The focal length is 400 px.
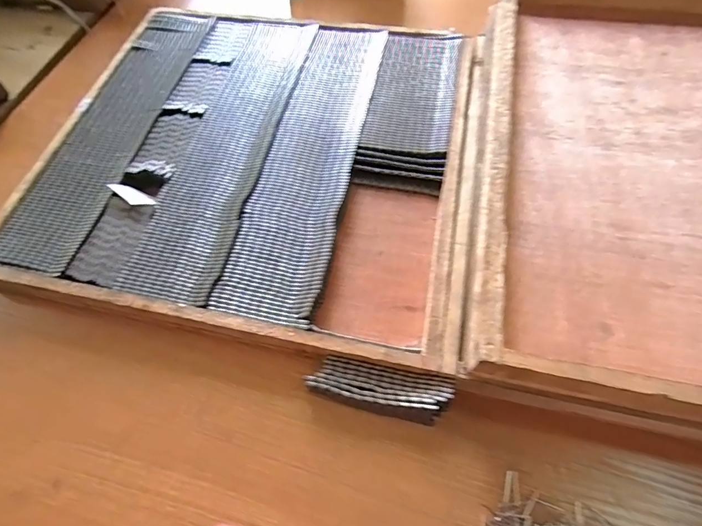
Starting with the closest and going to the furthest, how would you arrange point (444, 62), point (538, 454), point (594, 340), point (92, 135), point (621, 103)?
point (594, 340) < point (538, 454) < point (621, 103) < point (92, 135) < point (444, 62)

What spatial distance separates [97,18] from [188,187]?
391mm

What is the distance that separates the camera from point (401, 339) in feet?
1.015

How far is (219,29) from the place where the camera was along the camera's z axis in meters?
0.493

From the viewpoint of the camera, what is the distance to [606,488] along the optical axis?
264 mm

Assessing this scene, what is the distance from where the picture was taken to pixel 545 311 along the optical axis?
257 millimetres

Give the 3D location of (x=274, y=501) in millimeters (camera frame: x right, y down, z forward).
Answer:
(-51, 160, 251)

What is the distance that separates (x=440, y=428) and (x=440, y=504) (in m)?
0.048

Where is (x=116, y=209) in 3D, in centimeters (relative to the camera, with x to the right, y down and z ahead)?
(-21.3, -4.8, 34.7)

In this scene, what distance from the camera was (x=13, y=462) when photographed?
0.259m

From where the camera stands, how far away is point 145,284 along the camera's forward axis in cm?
30.6

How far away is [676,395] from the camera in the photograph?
0.211 meters

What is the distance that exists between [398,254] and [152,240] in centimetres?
21.0

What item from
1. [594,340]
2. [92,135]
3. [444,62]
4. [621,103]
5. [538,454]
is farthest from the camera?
[444,62]

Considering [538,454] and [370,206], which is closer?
[538,454]

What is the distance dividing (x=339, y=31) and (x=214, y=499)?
1.613 ft

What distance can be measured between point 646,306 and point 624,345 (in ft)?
0.110

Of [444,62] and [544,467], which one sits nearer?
[544,467]

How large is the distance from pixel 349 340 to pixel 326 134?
21.7 cm

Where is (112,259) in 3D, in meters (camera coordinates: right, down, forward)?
(-0.204, -0.003, 0.323)

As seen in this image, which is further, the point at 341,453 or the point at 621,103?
the point at 621,103

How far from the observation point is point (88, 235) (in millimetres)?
333

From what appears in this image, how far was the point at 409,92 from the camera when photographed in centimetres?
43.1
